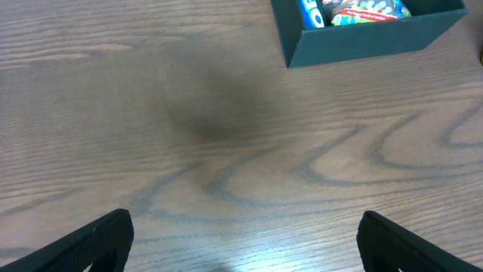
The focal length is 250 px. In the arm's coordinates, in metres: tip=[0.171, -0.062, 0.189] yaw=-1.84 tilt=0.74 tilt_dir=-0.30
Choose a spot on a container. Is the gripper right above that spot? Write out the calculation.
Container: at (362, 45)
Spot straight below the gripper: (236, 212)
Offset right in the picture ≈ 0.159 m
Offset up in the picture ≈ 0.210 m
Picture right, in the arm's axes = (cos(yaw), sin(yaw)) = (cos(-1.84), sin(-1.84)) = (-0.266, -0.964)
Picture up, in the arm's axes = (-sin(yaw), cos(yaw)) = (0.964, -0.266)
Move = offset right * picture right + offset up * picture up = 0.159 * (-0.266, -0.964) + 0.210 * (0.964, -0.266) = (0.160, -0.209) m
Target = tip + move = (0.171, -0.062) + (0.160, -0.209) = (0.331, -0.271) m
Distance to move = sqrt(0.160^2 + (-0.209)^2) = 0.263 m
Lined up (within 0.02 m)? 0.263 >= 0.02, so no
